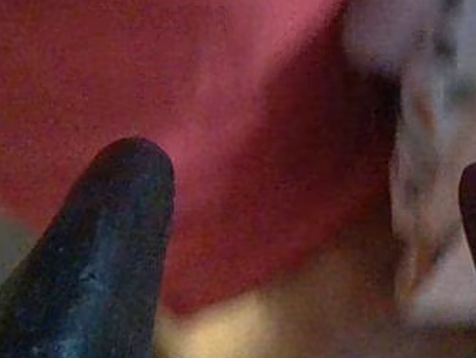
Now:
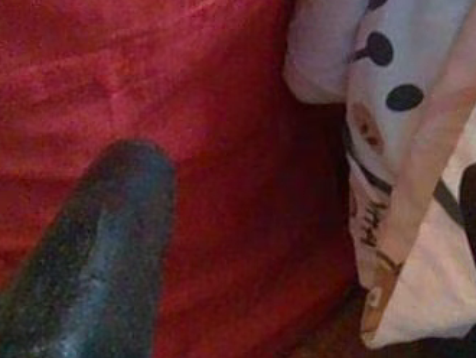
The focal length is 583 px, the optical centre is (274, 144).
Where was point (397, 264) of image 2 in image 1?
[434, 245]
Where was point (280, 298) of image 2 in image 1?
[319, 213]
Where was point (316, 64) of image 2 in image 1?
[376, 40]
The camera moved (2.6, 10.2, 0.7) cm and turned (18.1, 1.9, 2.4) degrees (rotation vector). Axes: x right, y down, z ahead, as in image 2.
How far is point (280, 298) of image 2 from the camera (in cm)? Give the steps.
Match in image 1: (319, 213)
Lens distortion: small
Corrected for the turn = (319, 213) rotated by (-18.1, -1.9, -2.4) degrees = (310, 412)
Shift in y = 412 - 298 = 114 px
Pixels from centre = 412 - 144 = 268 px
Depth = (focal length * move down - pixels from centre * move ahead) / shift = (583 * 10.2 - 268 * 0.7) / 114 = (5946.6 - 187.6) / 114 = 5759 / 114 = 50.5 cm
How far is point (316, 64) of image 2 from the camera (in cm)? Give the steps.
Match in image 1: (376, 40)
Lens distortion: small
Corrected for the turn = (376, 40) rotated by (-18.1, -1.9, -2.4) degrees = (355, 222)
Shift in y = 222 - 64 = 158 px
Pixels from centre = 222 - 144 = 78 px
Depth = (focal length * move down - pixels from centre * move ahead) / shift = (583 * 10.2 - 78 * 0.7) / 158 = (5946.6 - 54.6) / 158 = 5892 / 158 = 37.3 cm
